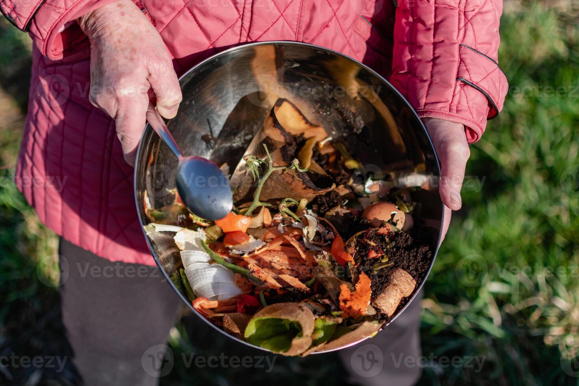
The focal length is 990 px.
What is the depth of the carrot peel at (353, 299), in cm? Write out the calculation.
Edge pixels: (359, 274), (358, 316)
True size: about 3.3 cm
Apparent size = sqrt((359 - 358)^2 + (316 - 274)^2) = 42 px
Depth = focal length * true size / apparent size = 990 * 3.3 / 42 = 77.8 cm
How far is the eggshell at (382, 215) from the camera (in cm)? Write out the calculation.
Edge pixels: (366, 219), (393, 204)
True size: about 2.6 cm
Apparent size = sqrt((393 - 366)^2 + (219 - 204)^2) = 31 px
Depth = focal length * true size / apparent size = 990 * 2.6 / 31 = 83.0 cm
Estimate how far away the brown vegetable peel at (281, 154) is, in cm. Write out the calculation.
Edge pixels: (279, 98), (279, 198)
True size: about 8.6 cm
Apparent size = 198 - 98 = 100 px
Depth = focal length * true size / apparent size = 990 * 8.6 / 100 = 85.1 cm
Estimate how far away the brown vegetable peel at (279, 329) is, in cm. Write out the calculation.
Edge pixels: (244, 329), (314, 329)
True size: about 5.3 cm
Apparent size = 314 - 244 = 70 px
Depth = focal length * true size / apparent size = 990 * 5.3 / 70 = 75.0 cm
